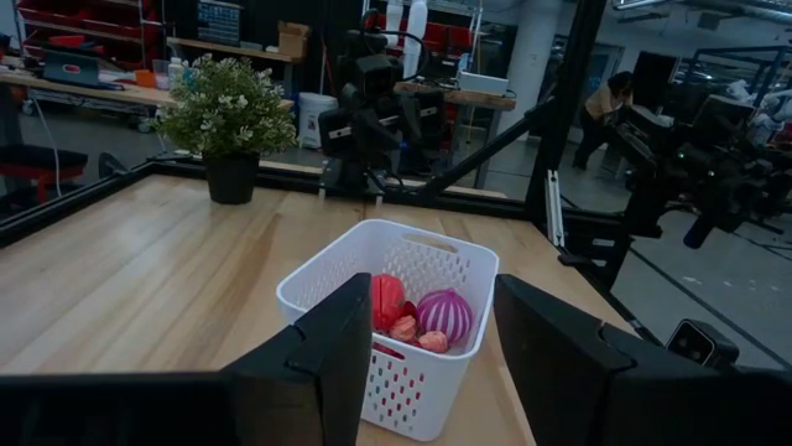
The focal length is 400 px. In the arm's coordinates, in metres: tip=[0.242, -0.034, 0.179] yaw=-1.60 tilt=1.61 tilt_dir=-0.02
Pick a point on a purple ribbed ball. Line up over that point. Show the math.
Purple ribbed ball: pixel (444, 314)
Where the gripper would land: below the picture
Offset right in the picture ≈ 0.059 m
Offset up in the picture ≈ 0.244 m
Picture right, in the arm's axes = (cos(yaw), sin(yaw)) = (cos(-1.60), sin(-1.60)) = (-0.029, -1.000)
Picture up, in the arm's axes = (-sin(yaw), cos(yaw)) = (1.000, -0.029)
Move = offset right * picture right + offset up * picture up = 0.059 * (-0.029, -1.000) + 0.244 * (1.000, -0.029) = (0.242, -0.066) m
New position = tip + move = (0.242, -0.034) + (0.242, -0.066) = (0.484, -0.100) m
Length of the move = sqrt(0.242^2 + (-0.066)^2) = 0.251 m
Lined up before moving (within 0.02 m)? 0.251 >= 0.02, so no
